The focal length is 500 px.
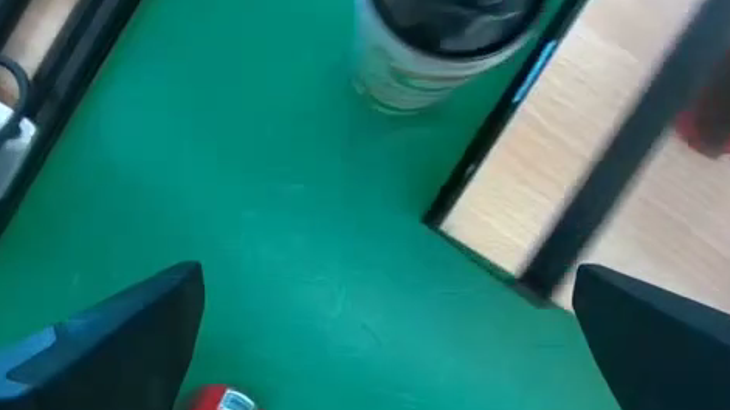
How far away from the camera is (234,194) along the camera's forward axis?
0.967ft

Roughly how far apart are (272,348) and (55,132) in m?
0.180

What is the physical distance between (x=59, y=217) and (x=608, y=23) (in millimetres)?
322

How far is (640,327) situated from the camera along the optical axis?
8.7 cm

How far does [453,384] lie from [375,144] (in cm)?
15.4

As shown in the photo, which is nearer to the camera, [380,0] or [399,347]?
[380,0]

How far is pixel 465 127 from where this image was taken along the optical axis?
0.300m

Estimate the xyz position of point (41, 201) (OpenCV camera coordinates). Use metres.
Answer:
(-0.193, -0.002, 0.289)

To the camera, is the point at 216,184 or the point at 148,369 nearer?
the point at 148,369

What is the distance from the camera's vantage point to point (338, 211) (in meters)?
0.300

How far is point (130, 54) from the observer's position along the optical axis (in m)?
0.286

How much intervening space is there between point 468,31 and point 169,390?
11.8cm

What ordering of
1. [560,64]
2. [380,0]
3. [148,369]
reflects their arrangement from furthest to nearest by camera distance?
[560,64] → [380,0] → [148,369]

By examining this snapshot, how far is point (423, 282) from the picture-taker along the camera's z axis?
1.003ft

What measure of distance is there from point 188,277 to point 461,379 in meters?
0.251

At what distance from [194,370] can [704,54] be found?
1.078 feet

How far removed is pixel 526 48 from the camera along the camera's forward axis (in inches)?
11.55

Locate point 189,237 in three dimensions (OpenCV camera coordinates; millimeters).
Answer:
(-104, 19, 295)

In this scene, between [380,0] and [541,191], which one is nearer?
[380,0]

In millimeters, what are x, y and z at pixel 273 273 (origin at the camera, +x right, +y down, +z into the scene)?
(-55, 41, 300)

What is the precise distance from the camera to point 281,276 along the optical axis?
30.0 cm

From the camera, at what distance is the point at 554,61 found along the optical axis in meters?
0.255

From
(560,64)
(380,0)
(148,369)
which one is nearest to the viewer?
(148,369)
